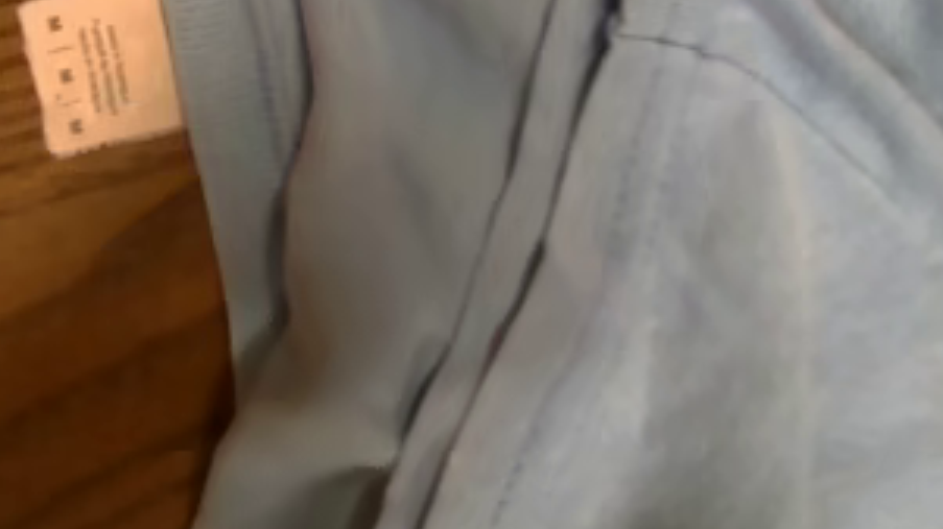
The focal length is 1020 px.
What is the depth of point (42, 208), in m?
0.165
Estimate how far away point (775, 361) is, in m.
0.164
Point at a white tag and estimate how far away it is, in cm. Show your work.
Position in the image: (98, 51)
Endpoints: (35, 80), (167, 51)
Apparent size = sqrt((167 - 35)**2 + (80 - 51)**2) = 135 px
Real size ~ 2.2 cm
Distance = focal length * real size / apparent size = 1020 * 2.2 / 135 = 16.6 cm
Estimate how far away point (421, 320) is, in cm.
16.6
